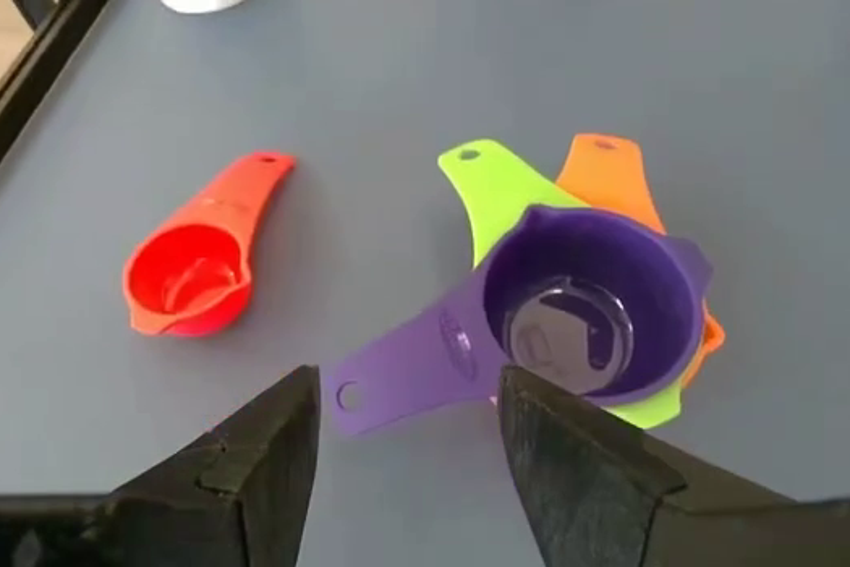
### Scanning the photo from top to bottom, which of the orange cup located at (614, 167) or the purple measuring cup located at (585, 316) would you reach last?
the purple measuring cup

### In the camera view, is neither 'the gripper is left of the purple measuring cup located at (585, 316)' nor 'the purple measuring cup located at (585, 316) is right of the gripper' false?
yes

